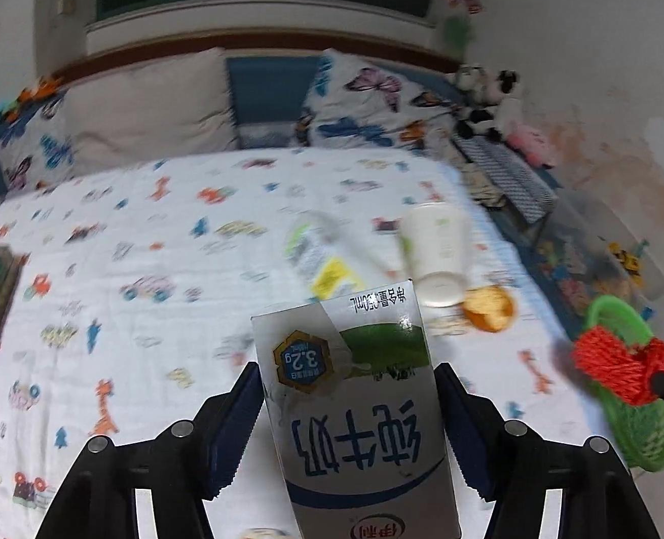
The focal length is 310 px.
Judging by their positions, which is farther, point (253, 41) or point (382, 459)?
point (253, 41)

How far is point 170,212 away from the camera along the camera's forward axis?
326 millimetres

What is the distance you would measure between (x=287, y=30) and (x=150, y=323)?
1.501 m

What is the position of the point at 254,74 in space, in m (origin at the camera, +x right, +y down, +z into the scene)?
(-0.279, -0.693, 0.929)

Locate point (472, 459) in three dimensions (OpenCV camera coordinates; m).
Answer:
(0.038, 0.052, 0.068)

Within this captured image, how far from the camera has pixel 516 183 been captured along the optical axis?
931 millimetres

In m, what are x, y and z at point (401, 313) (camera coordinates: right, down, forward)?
(0.023, 0.014, 0.102)

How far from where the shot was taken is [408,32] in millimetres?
1457

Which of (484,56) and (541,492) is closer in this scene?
(541,492)

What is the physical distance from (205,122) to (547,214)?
1118 mm

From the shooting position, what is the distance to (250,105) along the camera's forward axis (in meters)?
0.986

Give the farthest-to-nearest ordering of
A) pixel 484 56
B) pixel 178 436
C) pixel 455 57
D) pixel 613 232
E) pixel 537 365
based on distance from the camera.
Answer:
1. pixel 455 57
2. pixel 484 56
3. pixel 613 232
4. pixel 537 365
5. pixel 178 436

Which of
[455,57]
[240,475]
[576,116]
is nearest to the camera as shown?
[240,475]

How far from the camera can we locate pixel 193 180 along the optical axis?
1.231 ft

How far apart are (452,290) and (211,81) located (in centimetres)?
98.1

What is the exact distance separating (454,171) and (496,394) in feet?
1.278

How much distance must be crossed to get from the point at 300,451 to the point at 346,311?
0.168 ft

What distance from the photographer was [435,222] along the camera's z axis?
276 millimetres

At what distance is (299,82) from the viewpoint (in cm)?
97.6

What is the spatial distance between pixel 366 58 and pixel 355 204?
3.922 ft

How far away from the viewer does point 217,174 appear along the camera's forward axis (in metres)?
0.390

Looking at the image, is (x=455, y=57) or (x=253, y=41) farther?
(x=455, y=57)

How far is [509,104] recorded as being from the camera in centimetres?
96.6
